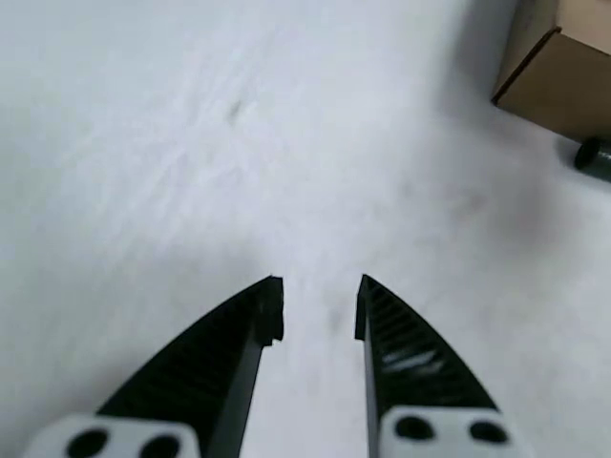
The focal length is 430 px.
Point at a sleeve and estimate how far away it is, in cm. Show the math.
Position in the image: (594, 157)
Edge pixels: (592, 137), (592, 176)
Size in the image = 176 - 137 = 39 px
Real size ≈ 2.1 cm
Depth = focal length × real size / size in the image = 430 × 2.1 / 39 = 23.2 cm
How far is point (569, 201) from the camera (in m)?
0.218
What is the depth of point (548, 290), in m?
0.193
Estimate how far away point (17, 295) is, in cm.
15.5
